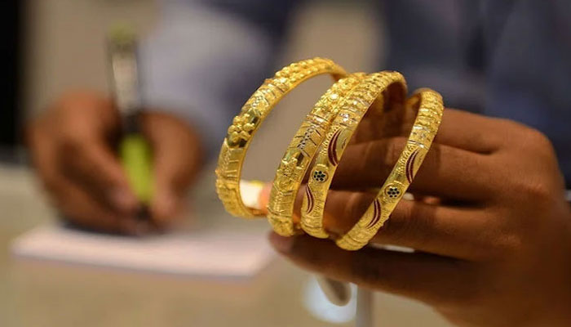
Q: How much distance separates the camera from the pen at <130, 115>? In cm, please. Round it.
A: Around 69 cm
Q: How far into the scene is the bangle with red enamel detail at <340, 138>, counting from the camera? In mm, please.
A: Around 398 mm
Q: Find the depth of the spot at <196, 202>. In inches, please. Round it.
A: Around 28 in
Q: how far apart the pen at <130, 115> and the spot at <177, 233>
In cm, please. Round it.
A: Around 9 cm
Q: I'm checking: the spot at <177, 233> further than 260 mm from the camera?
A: Yes
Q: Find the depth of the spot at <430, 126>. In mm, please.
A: Around 407 mm
